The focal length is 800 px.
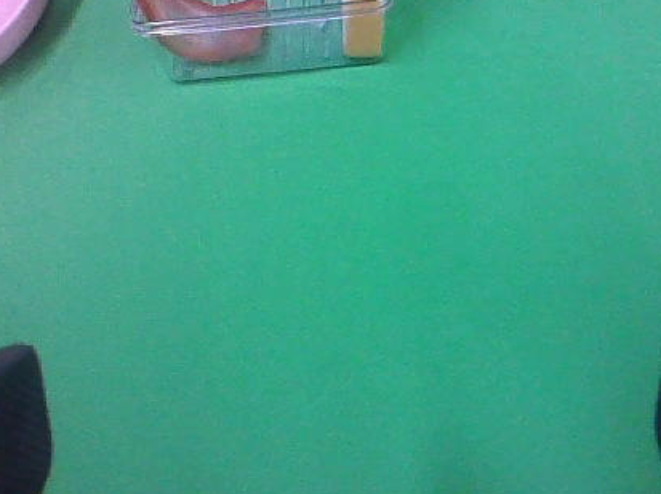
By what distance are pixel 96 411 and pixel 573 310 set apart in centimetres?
20.7

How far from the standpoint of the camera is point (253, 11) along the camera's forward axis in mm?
398

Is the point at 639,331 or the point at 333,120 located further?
the point at 333,120

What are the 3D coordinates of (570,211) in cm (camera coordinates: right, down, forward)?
(11.0, -1.6, 36.8)

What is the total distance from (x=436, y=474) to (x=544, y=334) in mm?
74

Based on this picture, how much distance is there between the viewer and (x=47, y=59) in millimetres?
450

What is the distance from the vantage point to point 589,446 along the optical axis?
1.043 feet

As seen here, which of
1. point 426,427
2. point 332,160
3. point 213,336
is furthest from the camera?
point 332,160

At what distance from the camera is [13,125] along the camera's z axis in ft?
1.409

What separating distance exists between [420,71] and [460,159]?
0.060m

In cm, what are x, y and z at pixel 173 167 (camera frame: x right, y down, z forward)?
(-8.0, -4.1, 40.5)

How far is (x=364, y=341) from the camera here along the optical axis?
13.75 inches

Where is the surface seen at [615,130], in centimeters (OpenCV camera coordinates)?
(13.9, -5.7, 38.7)

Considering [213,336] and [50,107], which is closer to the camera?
[213,336]

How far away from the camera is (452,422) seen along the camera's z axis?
32.9 cm

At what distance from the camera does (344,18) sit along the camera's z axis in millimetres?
393

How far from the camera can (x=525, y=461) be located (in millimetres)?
318

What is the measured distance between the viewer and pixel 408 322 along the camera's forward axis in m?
0.351

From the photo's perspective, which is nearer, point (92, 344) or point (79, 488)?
point (79, 488)

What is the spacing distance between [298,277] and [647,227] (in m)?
0.158

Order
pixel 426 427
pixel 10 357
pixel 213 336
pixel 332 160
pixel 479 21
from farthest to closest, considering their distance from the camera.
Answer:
pixel 479 21 > pixel 332 160 > pixel 213 336 > pixel 426 427 > pixel 10 357

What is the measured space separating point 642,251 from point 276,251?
164 mm

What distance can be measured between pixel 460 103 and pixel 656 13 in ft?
0.394
